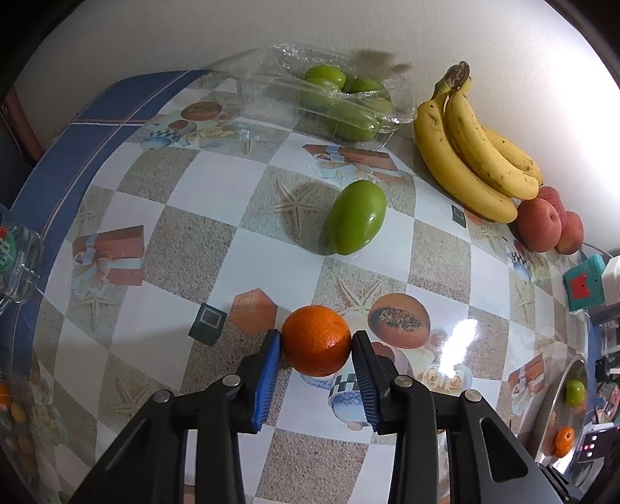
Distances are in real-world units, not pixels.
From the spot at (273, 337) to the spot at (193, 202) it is 127mm.
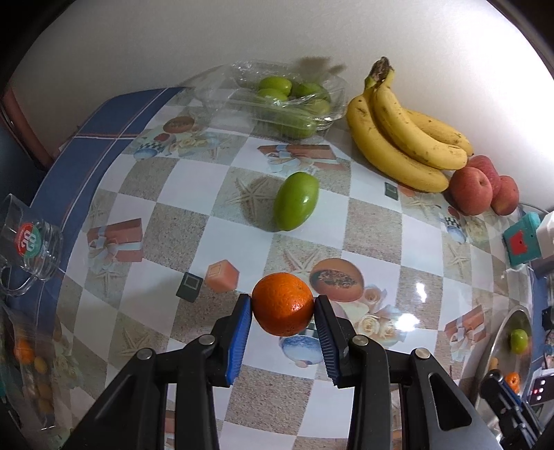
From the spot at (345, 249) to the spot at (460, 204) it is 209mm.
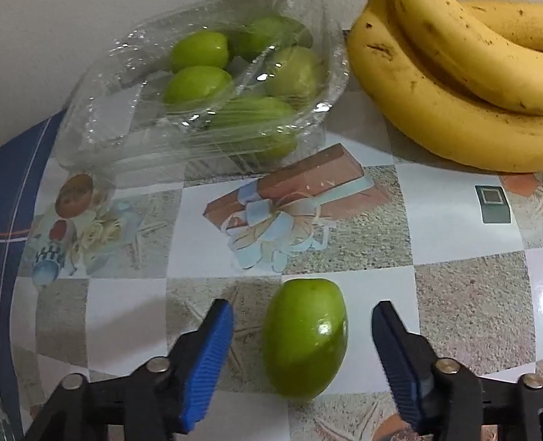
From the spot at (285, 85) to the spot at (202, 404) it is 147mm.
